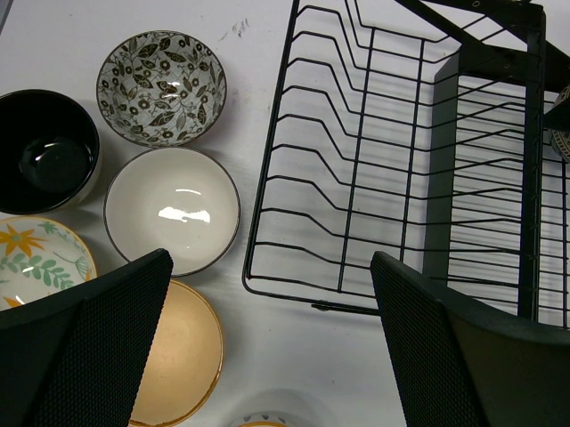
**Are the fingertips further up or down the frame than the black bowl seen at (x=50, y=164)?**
down

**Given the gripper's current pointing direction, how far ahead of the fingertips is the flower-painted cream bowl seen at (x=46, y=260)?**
about 3.6 inches

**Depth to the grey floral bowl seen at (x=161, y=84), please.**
about 14.4 inches

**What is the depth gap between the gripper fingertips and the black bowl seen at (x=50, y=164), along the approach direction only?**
about 6.8 inches

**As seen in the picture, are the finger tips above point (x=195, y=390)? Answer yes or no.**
yes

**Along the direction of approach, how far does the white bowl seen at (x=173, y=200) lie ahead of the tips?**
about 5.8 inches

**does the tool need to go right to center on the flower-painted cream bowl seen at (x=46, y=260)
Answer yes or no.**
no

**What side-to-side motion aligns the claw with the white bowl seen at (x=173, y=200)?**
4.1 inches to the left

